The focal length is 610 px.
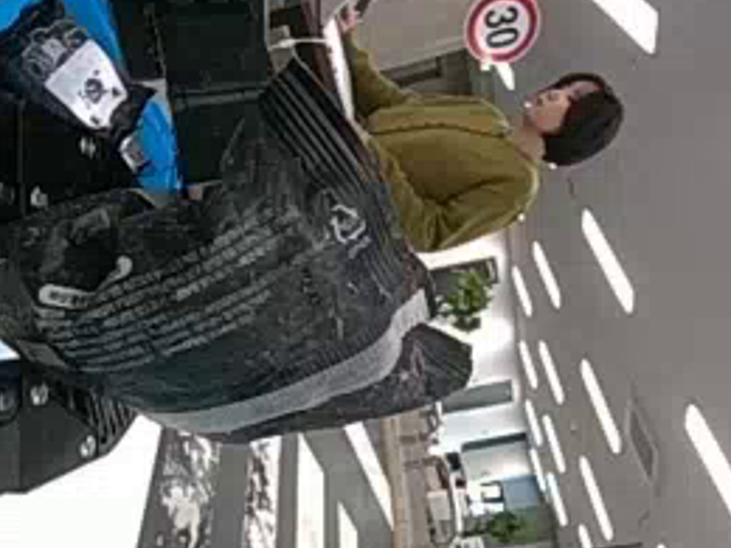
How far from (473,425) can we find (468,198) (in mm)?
7530

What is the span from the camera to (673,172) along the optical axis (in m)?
4.220

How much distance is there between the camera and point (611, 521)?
22.877ft

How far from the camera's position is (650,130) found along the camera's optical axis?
4491mm

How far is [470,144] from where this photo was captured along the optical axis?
154.7cm

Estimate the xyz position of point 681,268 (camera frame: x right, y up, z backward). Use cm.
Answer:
(222.1, 3.6, -431.9)

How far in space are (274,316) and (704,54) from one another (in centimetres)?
422.8

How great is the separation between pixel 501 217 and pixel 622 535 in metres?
6.542

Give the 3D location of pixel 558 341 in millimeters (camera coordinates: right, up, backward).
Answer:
(2384, -846, -7598)

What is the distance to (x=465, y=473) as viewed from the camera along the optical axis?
8312mm

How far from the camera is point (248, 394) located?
140mm

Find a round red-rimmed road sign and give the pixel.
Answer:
[501, 26]

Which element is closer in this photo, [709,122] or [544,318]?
[709,122]

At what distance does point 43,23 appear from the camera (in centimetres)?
41.8

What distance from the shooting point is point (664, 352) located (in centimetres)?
488.5

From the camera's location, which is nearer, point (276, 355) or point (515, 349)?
point (276, 355)

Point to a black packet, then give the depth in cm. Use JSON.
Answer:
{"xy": [240, 282], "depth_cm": 12.6}

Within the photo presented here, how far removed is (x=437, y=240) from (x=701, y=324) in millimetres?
3415

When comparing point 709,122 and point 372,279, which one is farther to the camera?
point 709,122
